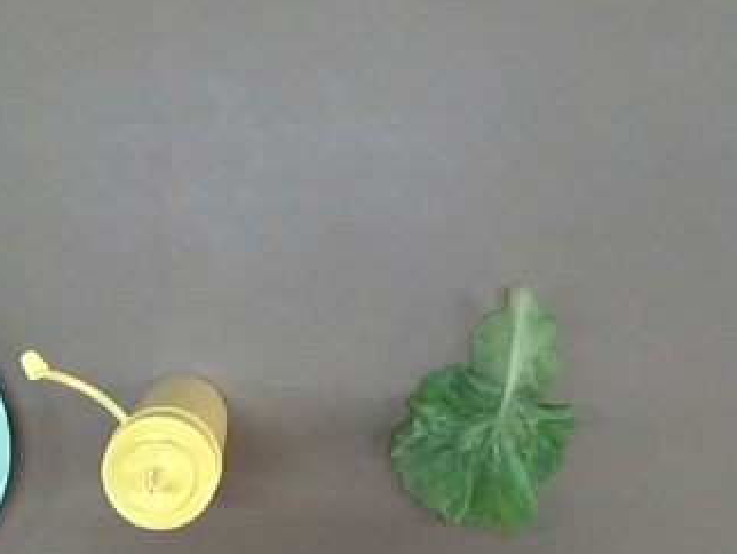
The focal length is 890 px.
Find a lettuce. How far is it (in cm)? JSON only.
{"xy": [488, 426], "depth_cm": 60.6}
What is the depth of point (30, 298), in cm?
63.2
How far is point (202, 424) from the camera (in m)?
0.494
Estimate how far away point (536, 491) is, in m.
0.616
